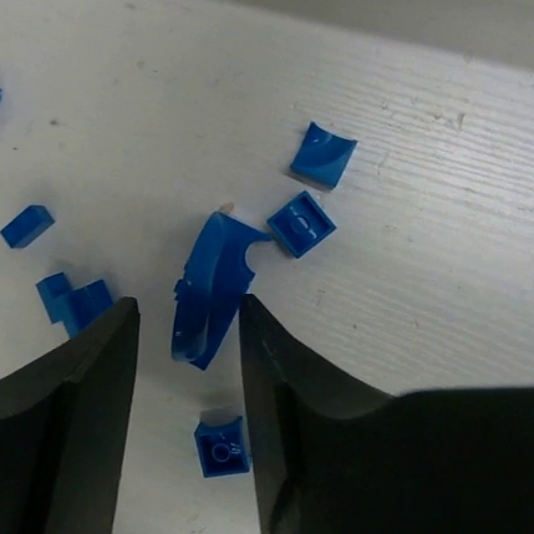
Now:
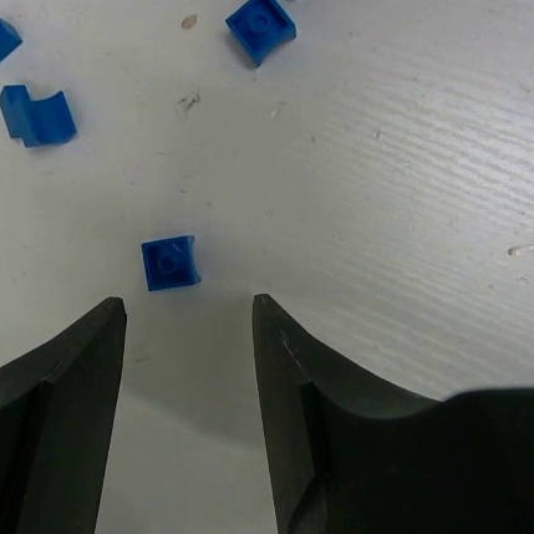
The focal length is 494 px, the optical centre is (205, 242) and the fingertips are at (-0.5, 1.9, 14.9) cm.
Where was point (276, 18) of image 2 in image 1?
[318, 219]
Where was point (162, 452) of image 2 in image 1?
out of view
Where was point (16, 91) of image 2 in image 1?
[57, 281]
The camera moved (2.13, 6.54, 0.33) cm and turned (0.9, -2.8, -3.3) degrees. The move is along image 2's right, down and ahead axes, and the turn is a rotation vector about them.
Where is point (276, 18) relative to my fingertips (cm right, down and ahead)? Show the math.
In image 1: (318, 219)
Lens distortion: small
With the camera's turn undone = (318, 219) rotated by (-0.9, 2.8, 3.3) degrees = (345, 234)
Shift in y = 234 - 18 = 216 px
Pixels from centre = 234 - 242 = -8 px
Depth = (focal length * move down - pixels from centre * move ahead) / shift = (494 * 6.54 - (-8) * 0.33) / 216 = (3230.76 - (-2.64)) / 216 = 3233.4 / 216 = 15.0 cm
Right of the camera = (x - centre x) * depth / focal length = (276 - 205) * 15.0 / 494 = 2.2 cm
Down from the camera = (y - centre y) * depth / focal length = (18 - 242) * 15.0 / 494 = -6.8 cm
From the fingertips = (right, down, depth) - fingertips = (2.2, -6.8, 15.0) - (-0.5, 1.9, 14.9) = (2.7, -8.7, 0.1) cm
Would closing now pinch that exact spot? no
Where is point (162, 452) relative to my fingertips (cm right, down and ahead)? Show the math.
In image 1: out of view, so can't triangulate
Estimated depth ~ 16.8 cm
Right of the camera = (x - centre x) * depth / focal length = (162 - 205) * 16.8 / 494 = -1.5 cm
Down from the camera = (y - centre y) * depth / focal length = (452 - 242) * 16.8 / 494 = 7.1 cm
From the fingertips = (right, down, depth) - fingertips = (-1.5, 7.1, 16.8) - (-0.5, 1.9, 14.9) = (-1.0, 5.2, 1.9) cm
Would closing now pinch that exact spot? no
